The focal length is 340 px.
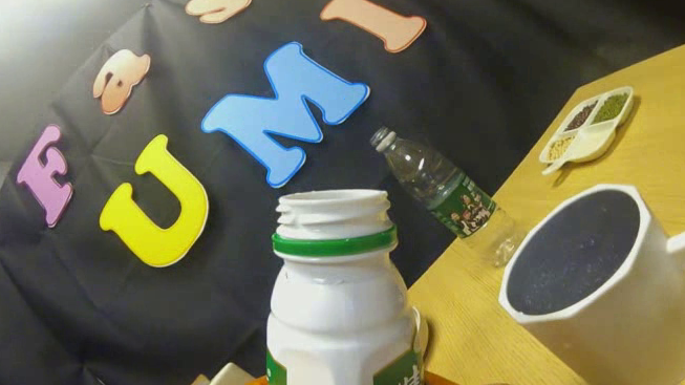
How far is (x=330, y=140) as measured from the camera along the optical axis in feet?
2.476

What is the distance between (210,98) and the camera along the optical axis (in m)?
0.769

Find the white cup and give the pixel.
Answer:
(607,299)

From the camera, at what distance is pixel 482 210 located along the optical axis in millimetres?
384

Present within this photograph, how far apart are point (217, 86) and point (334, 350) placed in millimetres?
829

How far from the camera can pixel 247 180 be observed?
74.5cm

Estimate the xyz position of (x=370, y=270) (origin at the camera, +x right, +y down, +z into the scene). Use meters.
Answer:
(0.008, 0.025, 0.095)

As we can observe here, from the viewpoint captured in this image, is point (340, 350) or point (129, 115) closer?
point (340, 350)

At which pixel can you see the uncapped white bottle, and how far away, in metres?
[343,351], 0.085 metres

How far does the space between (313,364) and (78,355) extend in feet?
3.634

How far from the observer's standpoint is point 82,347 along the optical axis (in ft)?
2.277

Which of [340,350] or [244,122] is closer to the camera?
[340,350]

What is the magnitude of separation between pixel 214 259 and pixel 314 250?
71.4 cm

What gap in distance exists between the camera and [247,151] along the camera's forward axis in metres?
0.752

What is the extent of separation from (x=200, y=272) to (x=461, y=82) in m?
0.798

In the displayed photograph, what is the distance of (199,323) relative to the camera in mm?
711

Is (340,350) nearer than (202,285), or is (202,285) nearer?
(340,350)

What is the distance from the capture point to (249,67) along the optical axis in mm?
775

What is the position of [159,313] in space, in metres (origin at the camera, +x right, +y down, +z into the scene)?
(-0.457, 0.322, 0.713)
